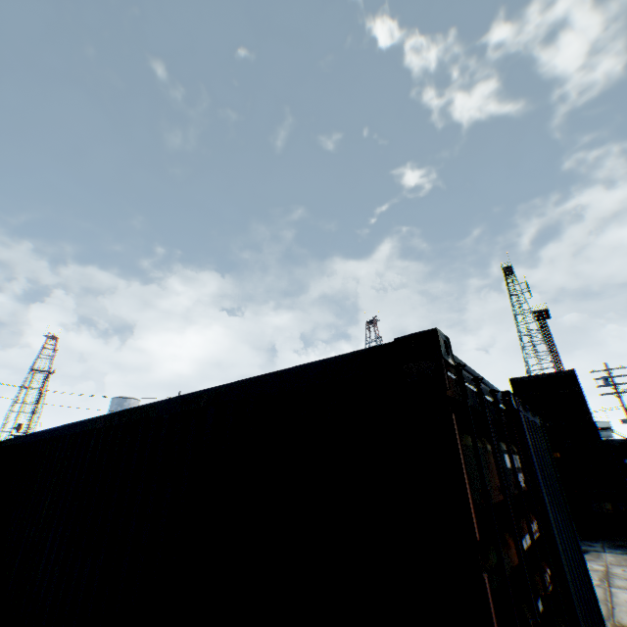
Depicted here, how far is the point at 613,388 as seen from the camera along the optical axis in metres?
25.8

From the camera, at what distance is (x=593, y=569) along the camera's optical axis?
7352mm

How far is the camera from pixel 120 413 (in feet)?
14.5

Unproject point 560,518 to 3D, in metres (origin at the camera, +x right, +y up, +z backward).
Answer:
(3.17, -2.63, -4.01)

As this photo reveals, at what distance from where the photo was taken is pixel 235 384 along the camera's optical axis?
119 inches

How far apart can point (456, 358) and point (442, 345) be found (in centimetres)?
63

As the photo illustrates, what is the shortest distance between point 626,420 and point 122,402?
69169 millimetres

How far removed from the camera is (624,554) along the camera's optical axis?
8562 mm

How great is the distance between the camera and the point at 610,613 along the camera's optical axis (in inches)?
205

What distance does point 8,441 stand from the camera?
8125 mm

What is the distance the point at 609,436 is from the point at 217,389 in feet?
183

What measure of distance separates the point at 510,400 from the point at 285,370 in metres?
2.65

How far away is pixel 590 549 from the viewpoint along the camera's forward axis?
9.09m

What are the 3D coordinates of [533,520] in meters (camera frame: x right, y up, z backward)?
(2.05, -1.93, -2.92)

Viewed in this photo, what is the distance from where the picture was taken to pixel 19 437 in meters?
7.57

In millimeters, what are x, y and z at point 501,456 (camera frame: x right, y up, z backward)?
(1560, -1186, -2607)
